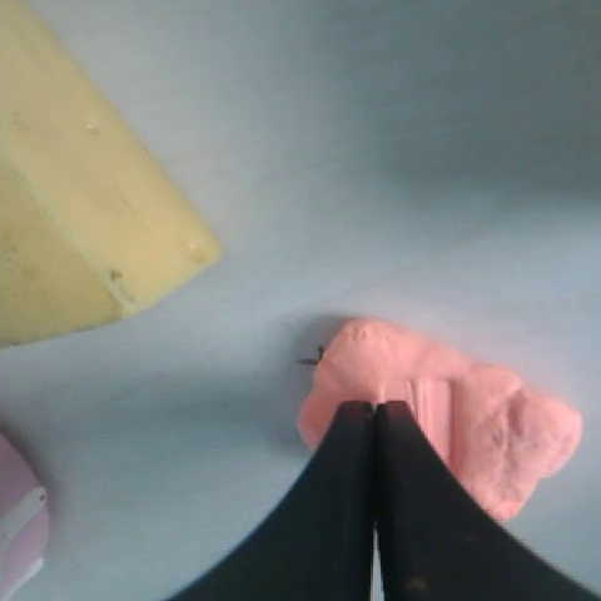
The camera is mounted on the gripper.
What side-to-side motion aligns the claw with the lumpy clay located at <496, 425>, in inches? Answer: right by 1.0 in
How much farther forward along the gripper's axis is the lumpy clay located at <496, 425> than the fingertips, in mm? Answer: 9 mm
